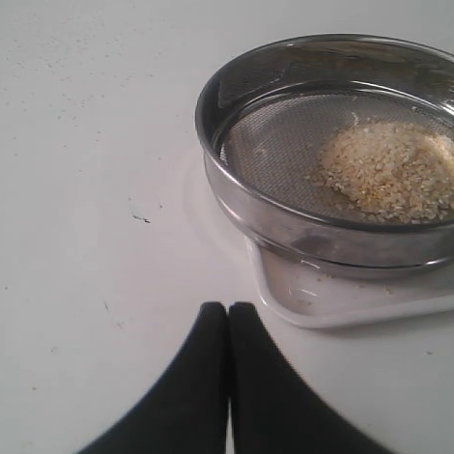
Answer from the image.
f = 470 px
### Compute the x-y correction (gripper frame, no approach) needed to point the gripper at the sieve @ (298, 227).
To line the gripper up with the sieve @ (298, 227) in its own frame, it should move 0.040 m to the right and 0.024 m down.

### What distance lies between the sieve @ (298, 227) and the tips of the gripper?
The fingertips are 0.138 m from the sieve.

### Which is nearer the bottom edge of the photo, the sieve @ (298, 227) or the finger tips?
The finger tips are nearer the bottom of the photo than the sieve @ (298, 227).

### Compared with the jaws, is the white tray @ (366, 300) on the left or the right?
The answer is right.

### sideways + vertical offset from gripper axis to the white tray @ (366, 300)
Shift 0.080 m to the right and 0.069 m down.

